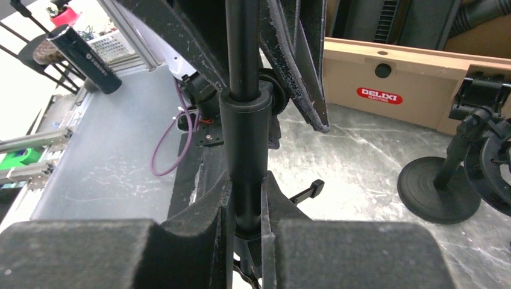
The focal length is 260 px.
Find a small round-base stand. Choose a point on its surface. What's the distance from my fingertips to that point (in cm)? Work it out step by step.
Where the fingertips would meet: at (250, 176), depth ≈ 14.9 cm
Small round-base stand: at (444, 203), depth ≈ 38.2 cm
Ahead = object depth − fingertip depth = 38.2 − 14.9 = 23.3 cm
Right of the fingertips ≈ 27.8 cm
Down from the fingertips ≈ 7.0 cm
Total distance = √(ahead² + right² + down²) = √(23.3² + 27.8² + 7.0²) = 36.9 cm
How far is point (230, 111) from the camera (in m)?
0.091
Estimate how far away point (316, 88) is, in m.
0.117
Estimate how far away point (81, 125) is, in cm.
77.9
